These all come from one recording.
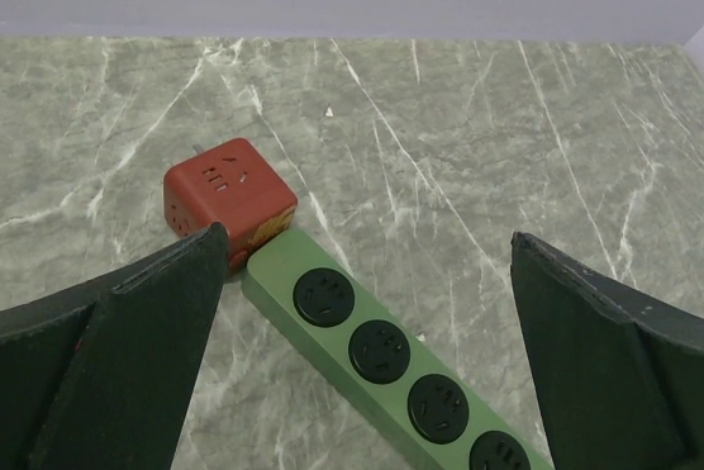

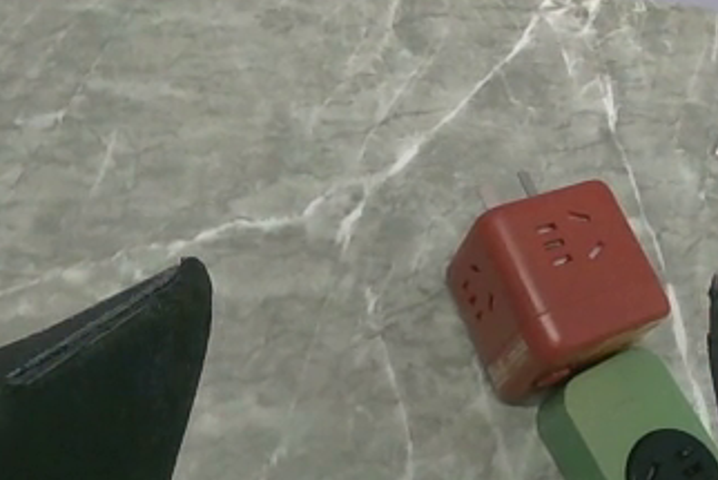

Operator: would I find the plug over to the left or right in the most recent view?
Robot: right
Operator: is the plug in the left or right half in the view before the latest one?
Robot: left
